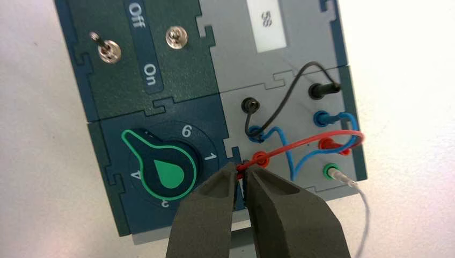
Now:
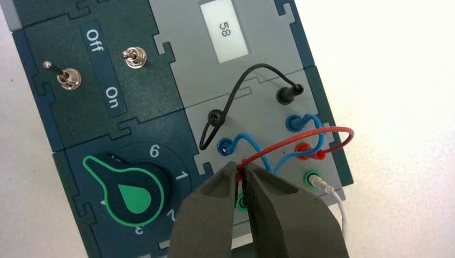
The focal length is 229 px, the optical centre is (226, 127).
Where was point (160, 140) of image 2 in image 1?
[193, 121]
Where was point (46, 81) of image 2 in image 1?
[85, 51]
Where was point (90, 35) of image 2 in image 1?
[133, 10]
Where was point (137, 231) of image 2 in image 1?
[163, 204]
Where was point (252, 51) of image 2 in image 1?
[290, 44]
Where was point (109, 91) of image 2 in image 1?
[147, 68]
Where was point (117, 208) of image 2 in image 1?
[151, 182]
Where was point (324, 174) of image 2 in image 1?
[342, 169]
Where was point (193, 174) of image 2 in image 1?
[222, 157]
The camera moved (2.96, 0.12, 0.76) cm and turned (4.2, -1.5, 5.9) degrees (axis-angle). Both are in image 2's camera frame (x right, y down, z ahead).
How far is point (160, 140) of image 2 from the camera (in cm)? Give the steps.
In image 1: (193, 121)
Lens distortion: small
Corrected for the turn = (193, 121) rotated by (-4.2, 1.5, -5.9) degrees = (199, 141)
Disparity in x = 199 - 160 = 39 px
Pixels from centre = 199 - 226 = -27 px
Depth = (focal length * move right - pixels from centre * move ahead) / disparity = (229 * 2.96 - (-27) * 0.76) / 39 = (677.84 - (-20.52)) / 39 = 698.36 / 39 = 17.9 cm
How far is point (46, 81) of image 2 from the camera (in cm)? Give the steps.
In image 1: (85, 51)
Lens distortion: small
Corrected for the turn = (85, 51) rotated by (-4.2, 1.5, -5.9) degrees = (90, 84)
Disparity in x = 90 - 46 = 44 px
Pixels from centre = 90 - 226 = -136 px
Depth = (focal length * move right - pixels from centre * move ahead) / disparity = (229 * 2.96 - (-136) * 0.76) / 44 = (677.84 - (-103.36)) / 44 = 781.2 / 44 = 17.8 cm
